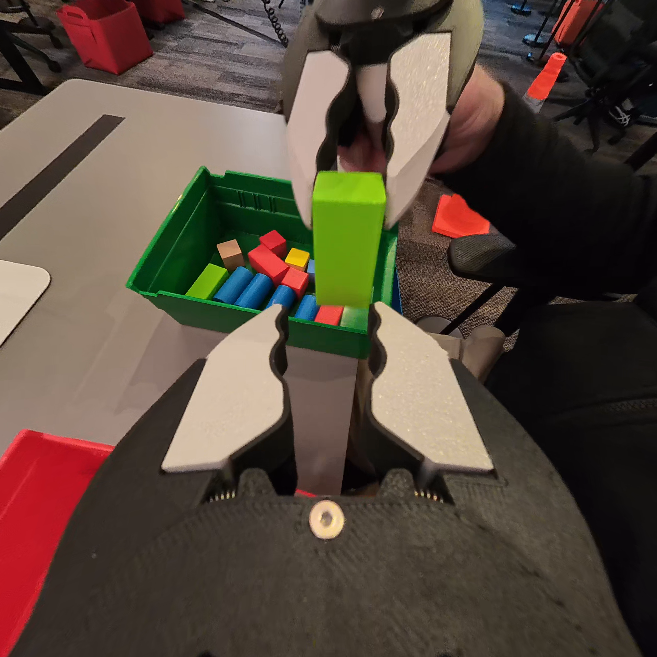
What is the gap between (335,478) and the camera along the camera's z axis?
31.2cm

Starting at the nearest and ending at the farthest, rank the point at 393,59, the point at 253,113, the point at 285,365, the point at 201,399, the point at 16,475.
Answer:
the point at 201,399, the point at 285,365, the point at 393,59, the point at 16,475, the point at 253,113

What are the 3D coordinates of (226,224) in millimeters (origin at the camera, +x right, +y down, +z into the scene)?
(-168, -171, 454)

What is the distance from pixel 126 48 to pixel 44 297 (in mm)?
2674

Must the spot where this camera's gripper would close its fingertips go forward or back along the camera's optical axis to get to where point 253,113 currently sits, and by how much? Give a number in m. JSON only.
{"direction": "forward", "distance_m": 0.491}

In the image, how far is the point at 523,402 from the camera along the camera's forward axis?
0.28m

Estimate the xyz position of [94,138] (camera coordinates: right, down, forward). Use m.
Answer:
(-0.467, -0.379, 0.551)

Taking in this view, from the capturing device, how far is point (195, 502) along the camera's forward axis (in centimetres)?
5.5

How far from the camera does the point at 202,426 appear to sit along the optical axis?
0.228 feet

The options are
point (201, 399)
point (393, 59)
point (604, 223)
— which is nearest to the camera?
point (201, 399)

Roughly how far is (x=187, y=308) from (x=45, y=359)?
0.21 meters

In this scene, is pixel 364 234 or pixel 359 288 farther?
pixel 359 288

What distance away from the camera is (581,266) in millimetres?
323

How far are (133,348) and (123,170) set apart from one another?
0.38 meters

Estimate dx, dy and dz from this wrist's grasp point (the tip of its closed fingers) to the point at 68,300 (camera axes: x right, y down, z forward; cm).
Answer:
(-36.6, -2.8, 24.5)

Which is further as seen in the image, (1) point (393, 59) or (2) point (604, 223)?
(2) point (604, 223)

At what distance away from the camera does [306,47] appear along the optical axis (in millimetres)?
148

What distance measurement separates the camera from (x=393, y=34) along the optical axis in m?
0.14

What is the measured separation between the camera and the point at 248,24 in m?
2.55

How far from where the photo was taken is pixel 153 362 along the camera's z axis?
357 millimetres

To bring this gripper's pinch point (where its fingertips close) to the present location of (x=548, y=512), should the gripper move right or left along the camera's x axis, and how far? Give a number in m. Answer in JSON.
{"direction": "right", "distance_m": 0.042}

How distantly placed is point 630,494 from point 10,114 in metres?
2.96

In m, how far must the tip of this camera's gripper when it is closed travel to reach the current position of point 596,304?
0.31

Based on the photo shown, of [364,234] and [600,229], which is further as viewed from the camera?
[600,229]

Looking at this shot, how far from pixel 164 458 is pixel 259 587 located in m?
0.04

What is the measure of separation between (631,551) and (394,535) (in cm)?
28.3

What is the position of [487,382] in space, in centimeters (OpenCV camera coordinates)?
(20.8, 7.0, 36.0)
